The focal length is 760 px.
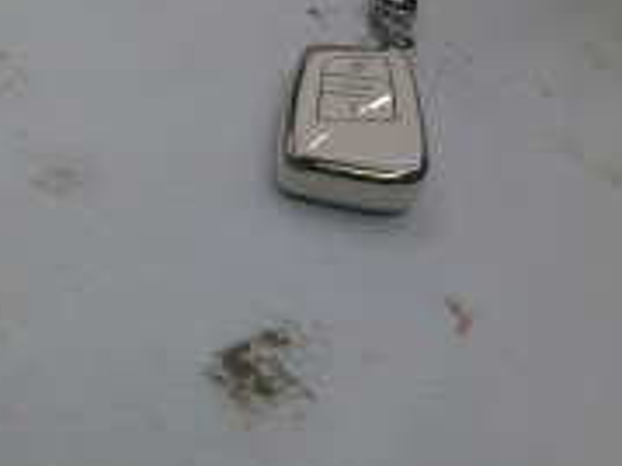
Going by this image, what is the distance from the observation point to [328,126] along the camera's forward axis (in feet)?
0.683

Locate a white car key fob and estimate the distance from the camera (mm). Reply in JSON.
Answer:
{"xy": [352, 123], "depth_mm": 211}

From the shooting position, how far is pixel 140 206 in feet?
0.631

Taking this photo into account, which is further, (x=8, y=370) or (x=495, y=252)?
(x=495, y=252)

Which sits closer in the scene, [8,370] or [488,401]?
[8,370]

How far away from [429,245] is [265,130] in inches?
2.34

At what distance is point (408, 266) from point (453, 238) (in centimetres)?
2.0

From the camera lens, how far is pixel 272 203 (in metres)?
0.205

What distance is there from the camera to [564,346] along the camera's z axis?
0.194 m

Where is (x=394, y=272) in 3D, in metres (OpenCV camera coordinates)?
(0.021, 0.010, 0.198)

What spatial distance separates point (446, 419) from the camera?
0.171 m

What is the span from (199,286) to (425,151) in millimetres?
74

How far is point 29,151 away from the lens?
0.197 m

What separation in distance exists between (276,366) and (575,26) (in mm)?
223

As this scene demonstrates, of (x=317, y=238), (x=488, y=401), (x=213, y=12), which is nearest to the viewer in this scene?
(x=488, y=401)

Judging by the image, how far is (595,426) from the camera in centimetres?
18.0

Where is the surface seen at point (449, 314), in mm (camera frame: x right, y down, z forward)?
(34, 21, 192)

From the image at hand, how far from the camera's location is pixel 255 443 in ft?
0.508
